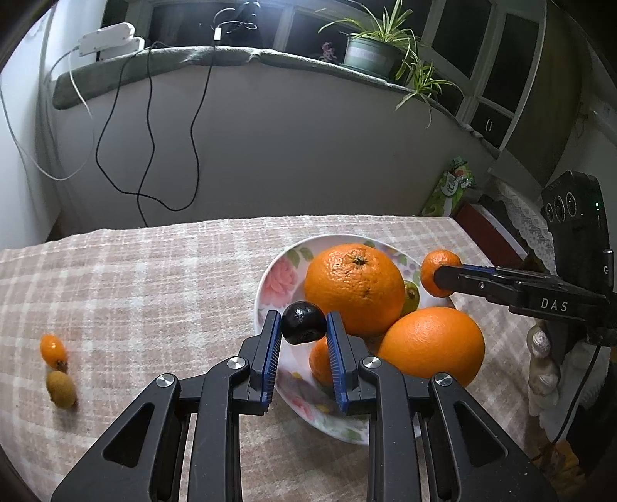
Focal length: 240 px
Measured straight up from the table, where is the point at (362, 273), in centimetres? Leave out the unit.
6.3
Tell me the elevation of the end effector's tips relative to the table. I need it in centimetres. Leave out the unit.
5.0
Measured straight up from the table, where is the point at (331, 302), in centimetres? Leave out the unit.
4.7
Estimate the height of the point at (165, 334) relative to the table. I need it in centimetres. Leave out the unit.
0.0
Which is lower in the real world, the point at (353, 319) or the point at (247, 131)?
point at (247, 131)
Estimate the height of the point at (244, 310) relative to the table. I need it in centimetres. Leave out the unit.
0.0
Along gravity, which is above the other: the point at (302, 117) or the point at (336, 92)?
point at (336, 92)
